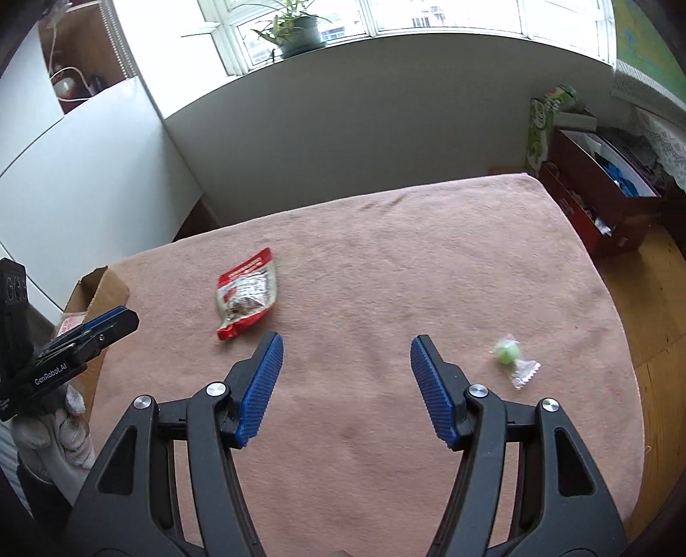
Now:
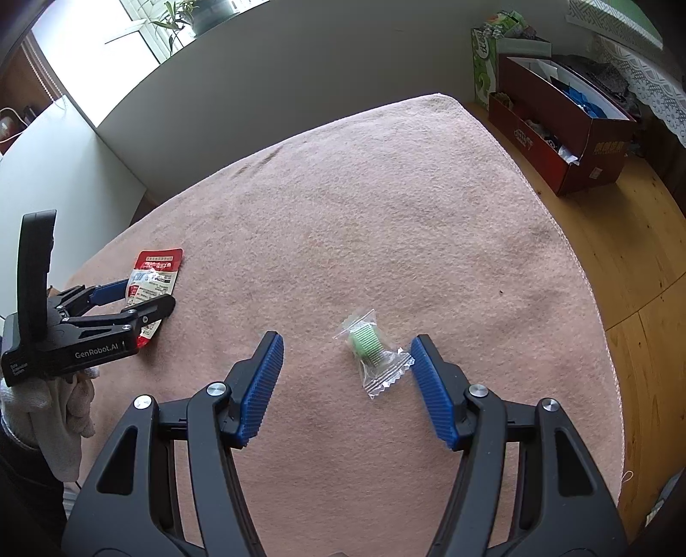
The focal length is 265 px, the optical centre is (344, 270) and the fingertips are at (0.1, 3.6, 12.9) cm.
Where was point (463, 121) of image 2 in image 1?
[548, 203]
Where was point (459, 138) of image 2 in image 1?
[546, 217]
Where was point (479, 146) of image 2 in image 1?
[560, 226]
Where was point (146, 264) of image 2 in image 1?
[260, 271]
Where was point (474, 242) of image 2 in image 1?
[561, 295]
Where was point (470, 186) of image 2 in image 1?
[556, 256]
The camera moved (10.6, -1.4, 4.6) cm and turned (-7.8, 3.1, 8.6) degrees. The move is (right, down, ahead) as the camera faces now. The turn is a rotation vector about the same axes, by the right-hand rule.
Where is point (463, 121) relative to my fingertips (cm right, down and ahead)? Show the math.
Match in image 1: (548, 203)
Lens distortion: too large to triangulate
Estimated depth ≈ 18.7 cm
Right of the camera ≈ 10.4 cm
Down from the camera ≈ -13.1 cm
Offset = (right, down, depth) - fingertips = (10.4, -13.1, 18.7) - (0.1, 3.6, 12.9) = (10.3, -16.7, 5.8) cm
Would closing now pinch that exact spot? no
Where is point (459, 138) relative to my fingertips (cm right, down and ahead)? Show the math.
Match in image 1: (546, 217)
Lens distortion: too large to triangulate
Estimated depth ≈ 17.9 cm
Right of the camera ≈ 9.3 cm
Down from the camera ≈ -10.7 cm
Offset = (right, down, depth) - fingertips = (9.3, -10.7, 17.9) - (0.1, 3.6, 12.9) = (9.2, -14.3, 5.0) cm
Would closing now pinch that exact spot? no
